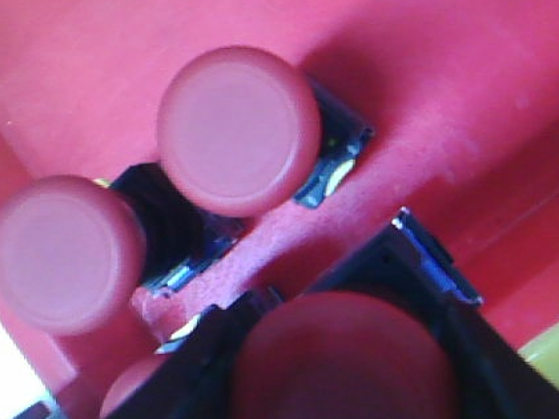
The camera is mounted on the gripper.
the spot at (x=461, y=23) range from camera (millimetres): 204
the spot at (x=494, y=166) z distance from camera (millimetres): 206
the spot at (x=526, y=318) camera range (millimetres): 179
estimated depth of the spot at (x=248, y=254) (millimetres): 229
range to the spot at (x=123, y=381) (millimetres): 160
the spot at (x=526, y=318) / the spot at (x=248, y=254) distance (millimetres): 95
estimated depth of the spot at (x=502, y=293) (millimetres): 183
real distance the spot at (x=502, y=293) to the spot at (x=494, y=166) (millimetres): 44
